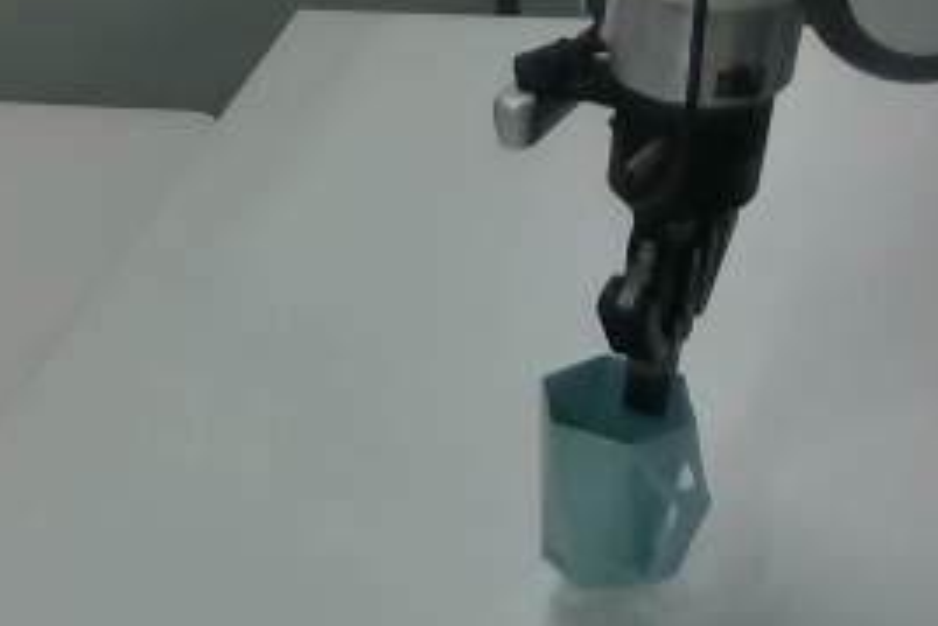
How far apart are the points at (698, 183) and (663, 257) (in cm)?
4.1
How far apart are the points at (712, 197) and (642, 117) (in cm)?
5.2
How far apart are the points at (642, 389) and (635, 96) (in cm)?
16.3
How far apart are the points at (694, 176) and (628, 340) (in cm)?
9.9
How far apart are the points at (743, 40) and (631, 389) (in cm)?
21.1
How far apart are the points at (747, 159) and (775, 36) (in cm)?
6.6
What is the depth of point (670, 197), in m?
1.036
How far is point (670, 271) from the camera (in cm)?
106.5
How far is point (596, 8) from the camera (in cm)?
106.5
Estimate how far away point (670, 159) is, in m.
1.025
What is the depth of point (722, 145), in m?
1.017
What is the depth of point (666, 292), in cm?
108.5
